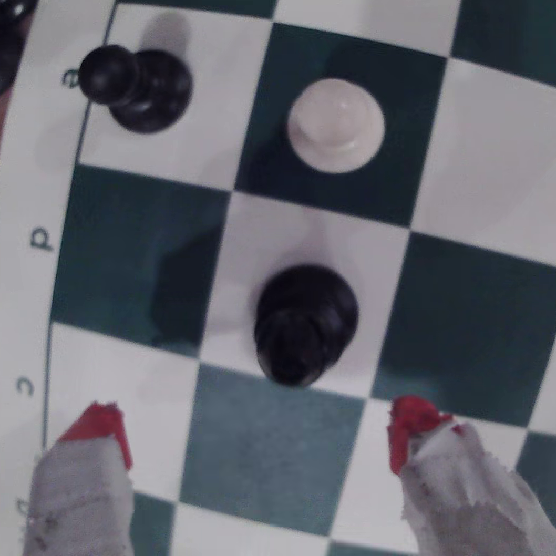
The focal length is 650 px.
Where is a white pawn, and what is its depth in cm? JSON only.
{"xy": [336, 115], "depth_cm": 11.9}
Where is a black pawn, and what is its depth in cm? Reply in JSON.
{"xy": [130, 82], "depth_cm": 10.3}
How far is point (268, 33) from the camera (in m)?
0.13
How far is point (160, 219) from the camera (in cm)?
13.3
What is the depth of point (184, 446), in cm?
14.1
